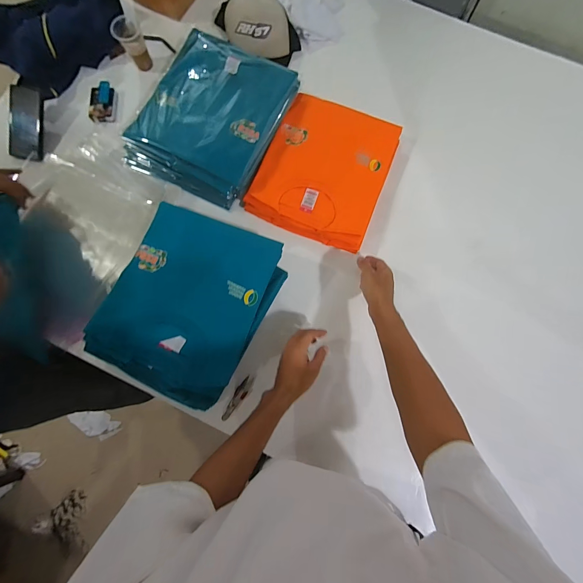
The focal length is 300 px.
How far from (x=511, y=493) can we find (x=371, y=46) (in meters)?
1.34

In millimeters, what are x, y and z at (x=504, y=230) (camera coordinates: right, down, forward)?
(746, -209, 1033)

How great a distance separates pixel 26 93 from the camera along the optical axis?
2.497 feet

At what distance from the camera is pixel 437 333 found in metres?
1.11

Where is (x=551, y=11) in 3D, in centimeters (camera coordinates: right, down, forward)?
(76.1, -81.5, 89.3)

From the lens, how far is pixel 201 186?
68.6 cm

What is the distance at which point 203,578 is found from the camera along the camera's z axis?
239mm

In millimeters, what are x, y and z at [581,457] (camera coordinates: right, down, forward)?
(774, 444, 758)

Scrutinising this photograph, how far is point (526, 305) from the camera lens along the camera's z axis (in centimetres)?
99.0

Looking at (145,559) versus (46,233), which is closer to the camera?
(145,559)

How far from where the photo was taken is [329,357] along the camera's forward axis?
2.128ft

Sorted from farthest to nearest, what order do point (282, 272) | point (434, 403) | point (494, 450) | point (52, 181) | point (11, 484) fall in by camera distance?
1. point (11, 484)
2. point (494, 450)
3. point (52, 181)
4. point (282, 272)
5. point (434, 403)

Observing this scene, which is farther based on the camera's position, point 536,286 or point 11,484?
point 11,484

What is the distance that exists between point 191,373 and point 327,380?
0.931 feet

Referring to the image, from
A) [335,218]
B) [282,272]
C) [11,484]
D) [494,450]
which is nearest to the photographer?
[282,272]

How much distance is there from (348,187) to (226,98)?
340mm

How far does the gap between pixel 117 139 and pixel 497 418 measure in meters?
1.41

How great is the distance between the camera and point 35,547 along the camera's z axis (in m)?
1.35

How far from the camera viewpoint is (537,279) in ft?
3.16

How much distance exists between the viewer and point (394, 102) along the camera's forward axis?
2.619ft

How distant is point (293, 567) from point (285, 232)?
1.948 ft

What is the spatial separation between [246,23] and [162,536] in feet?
3.36
